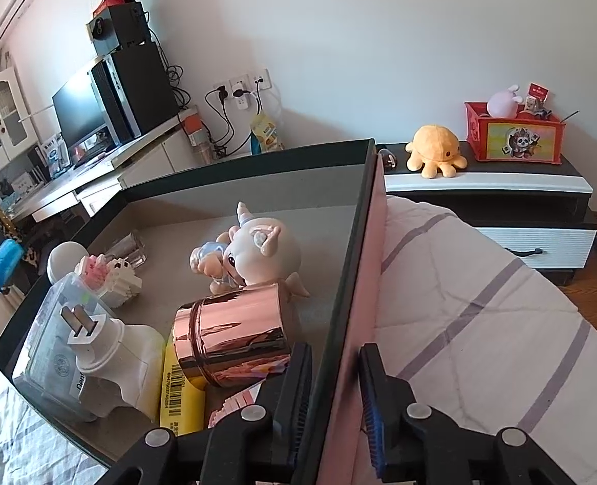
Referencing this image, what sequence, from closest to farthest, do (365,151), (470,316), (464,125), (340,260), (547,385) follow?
(547,385), (470,316), (340,260), (365,151), (464,125)

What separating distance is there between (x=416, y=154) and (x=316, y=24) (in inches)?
24.16

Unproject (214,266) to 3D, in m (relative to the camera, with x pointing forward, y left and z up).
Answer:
(0.169, 0.046, -0.012)

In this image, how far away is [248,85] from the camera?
1.176 m

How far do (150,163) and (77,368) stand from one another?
1.070 metres

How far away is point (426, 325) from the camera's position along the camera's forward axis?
0.147m

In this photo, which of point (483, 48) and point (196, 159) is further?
point (196, 159)

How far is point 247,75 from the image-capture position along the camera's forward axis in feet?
3.771

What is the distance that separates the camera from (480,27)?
784 mm

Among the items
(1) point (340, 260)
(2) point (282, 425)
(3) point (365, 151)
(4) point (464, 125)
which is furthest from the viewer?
(4) point (464, 125)

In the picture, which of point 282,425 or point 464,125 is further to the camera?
point 464,125

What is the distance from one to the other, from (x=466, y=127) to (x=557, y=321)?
115.5 centimetres

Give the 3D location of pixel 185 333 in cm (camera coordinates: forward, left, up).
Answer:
(13.0, 5.1, -3.9)

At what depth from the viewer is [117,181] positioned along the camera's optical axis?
36.40 inches

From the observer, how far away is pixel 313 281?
0.195m

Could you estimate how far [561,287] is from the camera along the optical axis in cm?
86.6

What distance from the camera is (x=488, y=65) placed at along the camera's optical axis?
86.2cm

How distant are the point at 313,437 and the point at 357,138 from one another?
4.089 feet

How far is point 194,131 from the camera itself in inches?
48.44

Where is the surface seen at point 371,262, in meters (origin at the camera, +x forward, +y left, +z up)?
(0.151, -0.036, -0.009)

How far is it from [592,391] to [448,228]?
14.3 centimetres

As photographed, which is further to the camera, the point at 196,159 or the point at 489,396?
the point at 196,159

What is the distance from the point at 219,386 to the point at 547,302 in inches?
7.02
